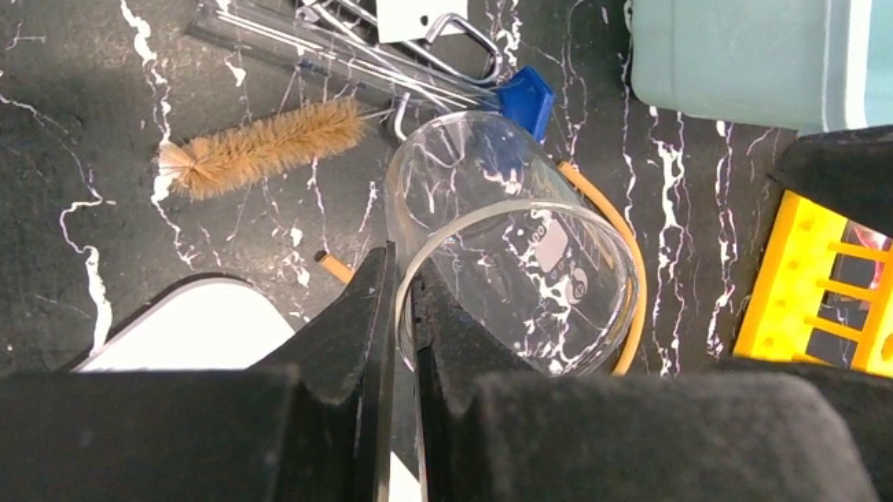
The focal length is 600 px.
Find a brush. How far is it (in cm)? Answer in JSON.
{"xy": [258, 149], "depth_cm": 25.9}
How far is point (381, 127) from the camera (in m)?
0.31
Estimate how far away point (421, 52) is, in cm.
30.4
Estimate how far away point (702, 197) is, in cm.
42.7
